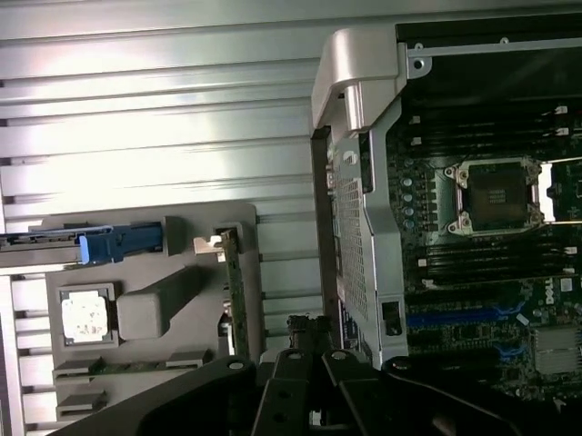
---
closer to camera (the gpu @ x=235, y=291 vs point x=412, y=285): gpu @ x=235, y=291
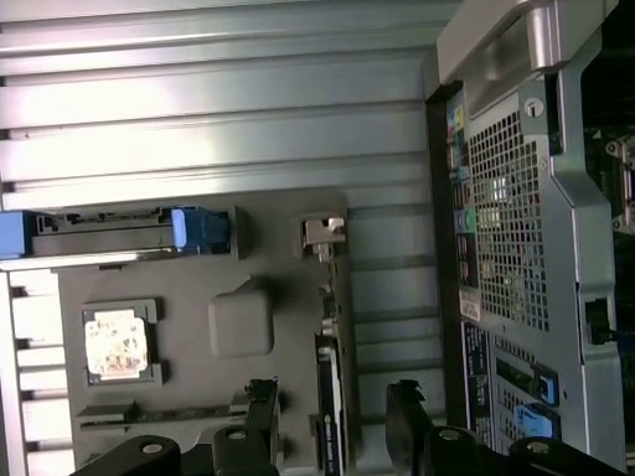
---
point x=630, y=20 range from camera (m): 0.291
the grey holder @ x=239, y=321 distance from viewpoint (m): 0.224
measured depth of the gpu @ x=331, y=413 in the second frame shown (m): 0.290
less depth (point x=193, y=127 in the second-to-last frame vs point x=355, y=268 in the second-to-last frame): point x=355, y=268 in the second-to-last frame
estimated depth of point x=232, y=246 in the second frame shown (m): 0.326
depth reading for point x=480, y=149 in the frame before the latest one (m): 0.351
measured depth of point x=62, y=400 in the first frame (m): 0.364
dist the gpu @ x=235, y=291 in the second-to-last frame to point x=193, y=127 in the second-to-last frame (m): 0.178
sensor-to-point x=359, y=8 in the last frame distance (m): 0.372
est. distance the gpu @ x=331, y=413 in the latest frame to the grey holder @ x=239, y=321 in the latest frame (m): 0.104
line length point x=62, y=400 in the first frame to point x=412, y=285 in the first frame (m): 0.376
